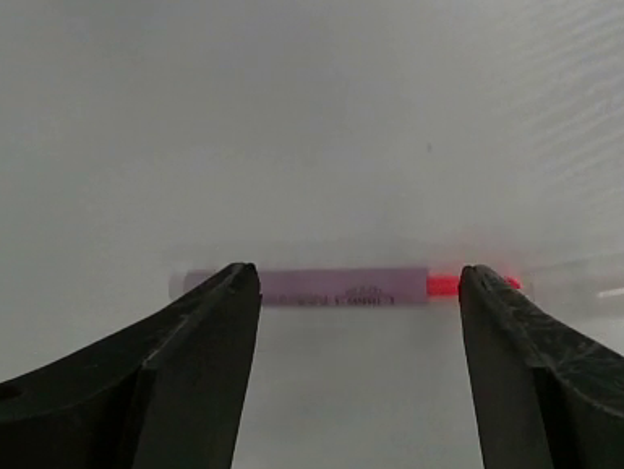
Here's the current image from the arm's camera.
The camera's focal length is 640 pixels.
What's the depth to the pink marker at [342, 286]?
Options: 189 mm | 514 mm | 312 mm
189 mm
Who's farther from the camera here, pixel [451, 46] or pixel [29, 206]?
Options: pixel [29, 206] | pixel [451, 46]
pixel [29, 206]
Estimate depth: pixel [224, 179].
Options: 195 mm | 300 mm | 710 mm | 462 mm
195 mm
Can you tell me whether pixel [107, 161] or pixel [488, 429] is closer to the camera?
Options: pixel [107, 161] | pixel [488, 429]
pixel [488, 429]
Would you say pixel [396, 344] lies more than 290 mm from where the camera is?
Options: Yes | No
No
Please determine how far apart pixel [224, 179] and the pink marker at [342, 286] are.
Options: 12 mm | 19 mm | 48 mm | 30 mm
48 mm
